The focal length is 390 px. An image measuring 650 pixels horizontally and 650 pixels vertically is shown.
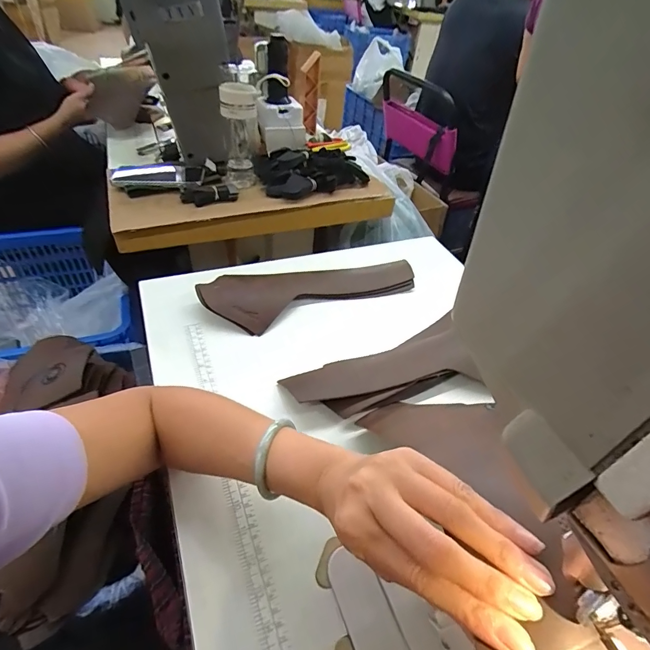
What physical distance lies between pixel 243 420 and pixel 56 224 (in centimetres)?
88.6

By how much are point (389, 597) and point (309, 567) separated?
7.1cm

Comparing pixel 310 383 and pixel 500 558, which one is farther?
pixel 310 383

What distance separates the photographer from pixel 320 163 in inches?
30.23

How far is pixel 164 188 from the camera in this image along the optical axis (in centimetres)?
71.8

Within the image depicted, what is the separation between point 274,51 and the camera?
79.7cm

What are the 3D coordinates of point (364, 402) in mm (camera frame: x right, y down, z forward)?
(45, 89, 450)

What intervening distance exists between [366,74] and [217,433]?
2065 millimetres

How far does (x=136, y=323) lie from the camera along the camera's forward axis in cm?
72.7

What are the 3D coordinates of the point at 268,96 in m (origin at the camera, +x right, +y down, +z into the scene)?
(-0.119, -0.478, 0.827)

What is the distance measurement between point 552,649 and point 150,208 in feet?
2.42

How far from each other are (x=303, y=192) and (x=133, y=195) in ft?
1.00

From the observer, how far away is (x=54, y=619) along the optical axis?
0.42 meters

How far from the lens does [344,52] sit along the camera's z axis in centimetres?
231.3

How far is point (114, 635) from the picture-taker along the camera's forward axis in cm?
44.6

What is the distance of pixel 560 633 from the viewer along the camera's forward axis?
0.560 ft

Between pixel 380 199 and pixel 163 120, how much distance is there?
629 mm

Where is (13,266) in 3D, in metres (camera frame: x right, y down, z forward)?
(-0.772, -0.144, 0.976)

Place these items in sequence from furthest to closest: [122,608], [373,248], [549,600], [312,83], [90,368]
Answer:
[312,83] → [373,248] → [90,368] → [122,608] → [549,600]

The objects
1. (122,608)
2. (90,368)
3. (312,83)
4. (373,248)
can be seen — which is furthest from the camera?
(312,83)

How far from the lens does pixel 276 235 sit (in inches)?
30.40

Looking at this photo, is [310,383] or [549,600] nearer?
[549,600]
